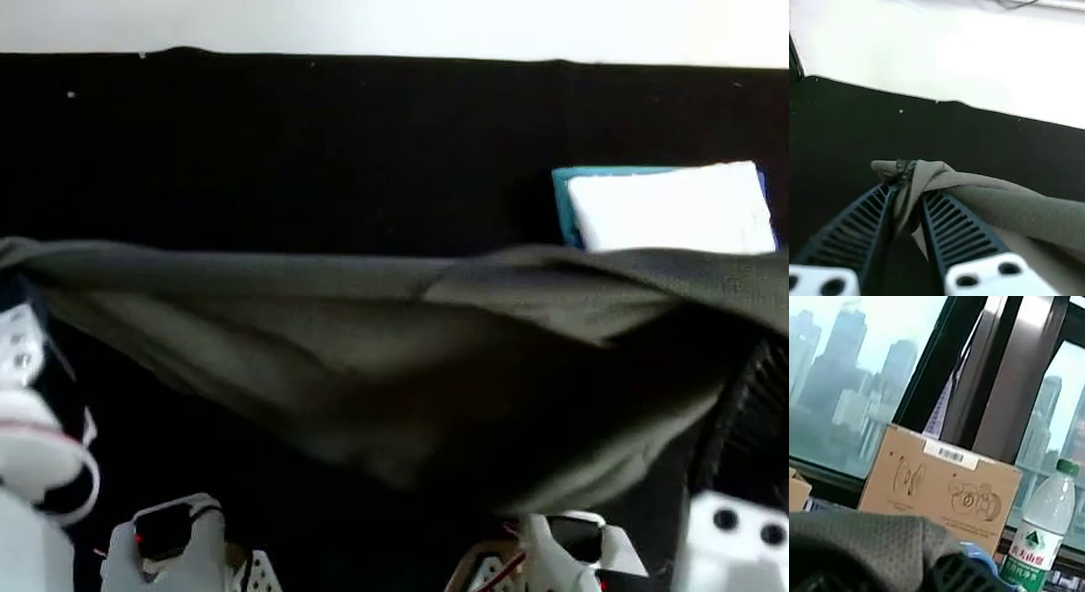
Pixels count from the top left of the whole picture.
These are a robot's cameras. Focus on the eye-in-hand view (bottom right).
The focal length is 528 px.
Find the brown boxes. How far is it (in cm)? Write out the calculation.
Pixel: (936, 484)
Opposite edges: (872, 465), (1009, 512)
Span in pixels = √((1009 − 872)² + (512 − 465)²) = 145 px
True span ≈ 18.6 cm
Depth = focal length × true span ÷ span in pixels = 528 × 18.6 ÷ 145 = 67.7 cm
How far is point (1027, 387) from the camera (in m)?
0.78
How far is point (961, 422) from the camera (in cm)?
78.6
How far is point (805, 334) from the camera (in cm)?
86.3
